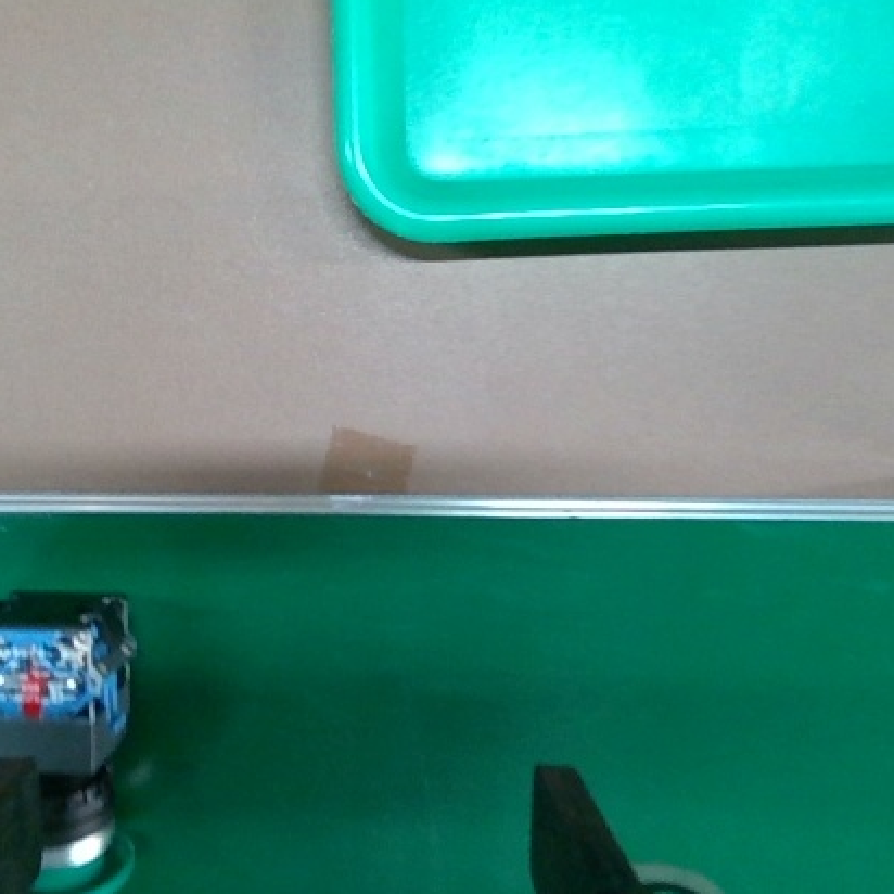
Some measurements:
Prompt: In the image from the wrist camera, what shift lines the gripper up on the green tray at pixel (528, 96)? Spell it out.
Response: right by sixty-nine millimetres; up by one hundred sixty-nine millimetres

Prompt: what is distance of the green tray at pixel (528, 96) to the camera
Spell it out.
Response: two hundred sixty-six millimetres

